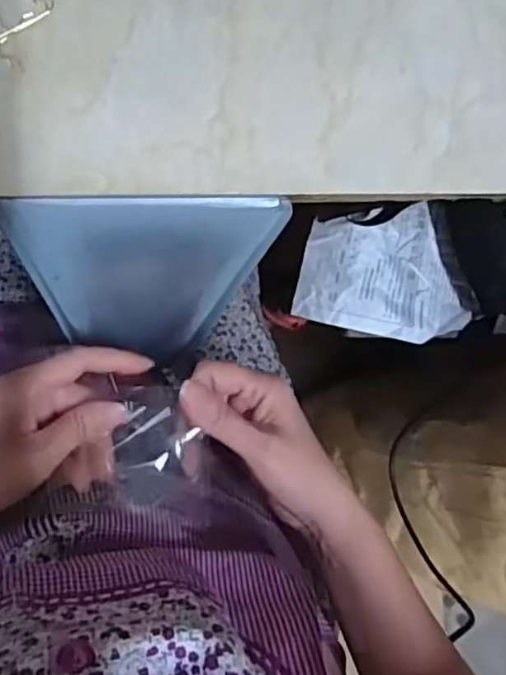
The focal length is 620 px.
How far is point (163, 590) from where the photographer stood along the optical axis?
277 mm

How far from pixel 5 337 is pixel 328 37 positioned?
1.040 feet

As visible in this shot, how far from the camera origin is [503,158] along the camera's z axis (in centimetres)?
33.6

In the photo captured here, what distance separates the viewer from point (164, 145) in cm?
29.0

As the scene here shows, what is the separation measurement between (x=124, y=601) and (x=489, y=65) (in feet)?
1.030

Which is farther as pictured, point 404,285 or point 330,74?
point 404,285

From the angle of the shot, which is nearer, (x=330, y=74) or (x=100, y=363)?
(x=330, y=74)

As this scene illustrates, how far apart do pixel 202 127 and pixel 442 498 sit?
52.7cm

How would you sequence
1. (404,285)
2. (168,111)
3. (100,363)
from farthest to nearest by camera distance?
(404,285) > (100,363) > (168,111)

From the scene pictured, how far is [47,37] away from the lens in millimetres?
272

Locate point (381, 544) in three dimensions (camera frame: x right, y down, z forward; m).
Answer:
(0.069, 0.116, 0.379)

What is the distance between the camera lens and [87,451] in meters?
0.357

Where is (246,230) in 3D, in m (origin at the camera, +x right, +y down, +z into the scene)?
(-0.006, -0.058, 0.331)

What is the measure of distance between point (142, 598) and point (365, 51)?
0.916ft

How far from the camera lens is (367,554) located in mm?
375

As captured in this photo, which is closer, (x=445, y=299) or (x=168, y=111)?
(x=168, y=111)

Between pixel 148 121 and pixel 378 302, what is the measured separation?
37.2 cm

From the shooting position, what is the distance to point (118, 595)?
10.70 inches

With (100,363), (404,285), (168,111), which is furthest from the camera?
(404,285)

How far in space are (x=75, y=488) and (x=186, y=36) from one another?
250mm

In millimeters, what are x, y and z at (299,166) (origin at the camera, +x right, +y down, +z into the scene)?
(21, -86, 310)

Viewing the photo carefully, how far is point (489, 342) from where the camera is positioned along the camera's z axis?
0.754 m

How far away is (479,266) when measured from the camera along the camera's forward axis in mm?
589
